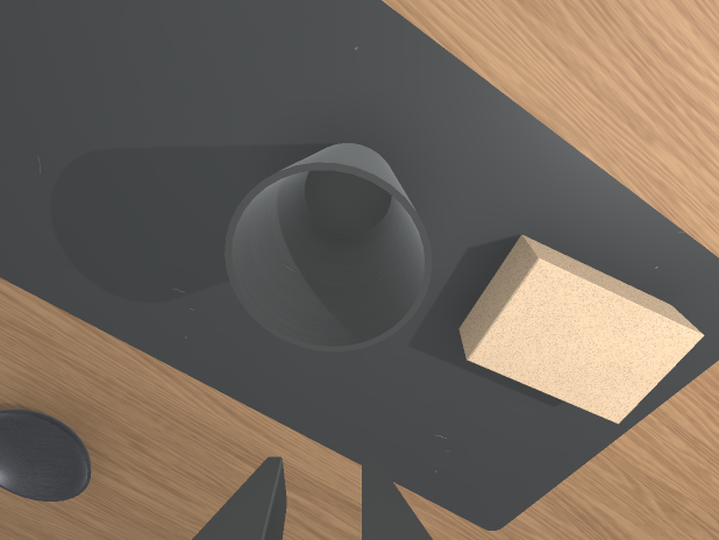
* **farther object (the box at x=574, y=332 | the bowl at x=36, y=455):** The bowl.
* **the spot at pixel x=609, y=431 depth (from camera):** 370 millimeters.
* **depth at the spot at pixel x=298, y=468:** 410 millimeters.
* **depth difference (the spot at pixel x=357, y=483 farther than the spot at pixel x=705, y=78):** 157 millimeters.
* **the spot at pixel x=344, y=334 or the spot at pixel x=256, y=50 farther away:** The spot at pixel x=256, y=50.
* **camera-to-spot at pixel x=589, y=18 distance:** 248 millimeters.
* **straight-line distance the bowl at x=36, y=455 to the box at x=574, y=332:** 463 millimeters.
